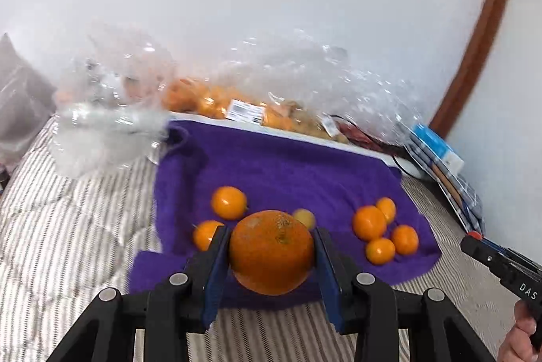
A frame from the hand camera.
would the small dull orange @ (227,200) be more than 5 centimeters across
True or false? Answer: false
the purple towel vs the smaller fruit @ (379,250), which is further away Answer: The purple towel lies farther out.
